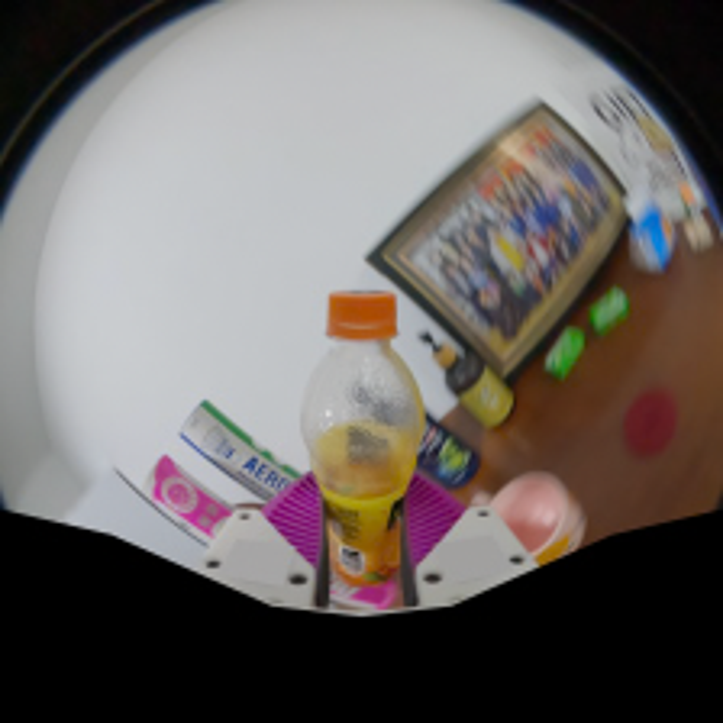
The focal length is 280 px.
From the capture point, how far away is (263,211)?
0.489 m

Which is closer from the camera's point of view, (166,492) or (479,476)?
(166,492)

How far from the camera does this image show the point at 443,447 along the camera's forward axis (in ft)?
1.278

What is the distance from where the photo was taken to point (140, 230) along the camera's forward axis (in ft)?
1.574

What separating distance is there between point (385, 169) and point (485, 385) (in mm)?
436

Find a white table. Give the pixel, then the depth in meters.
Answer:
(195, 227), 0.492 meters

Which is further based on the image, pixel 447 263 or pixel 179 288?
pixel 179 288

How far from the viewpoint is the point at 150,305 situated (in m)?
0.549

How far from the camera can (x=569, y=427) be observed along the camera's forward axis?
1.013ft

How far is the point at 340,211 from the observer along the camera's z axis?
1.594ft

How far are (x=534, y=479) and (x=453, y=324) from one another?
30.5 centimetres

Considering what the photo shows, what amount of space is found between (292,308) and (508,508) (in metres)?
0.506

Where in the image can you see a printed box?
[234, 443]

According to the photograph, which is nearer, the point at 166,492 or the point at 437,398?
the point at 166,492

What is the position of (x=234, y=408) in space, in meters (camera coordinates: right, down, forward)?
(-0.318, 0.119, 0.636)

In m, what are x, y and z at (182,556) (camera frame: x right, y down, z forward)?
(-1.101, 1.199, 1.090)

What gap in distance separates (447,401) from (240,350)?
47.3 cm

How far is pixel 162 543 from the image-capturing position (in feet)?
3.477

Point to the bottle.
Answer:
(363, 453)

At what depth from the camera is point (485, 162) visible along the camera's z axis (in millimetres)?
389
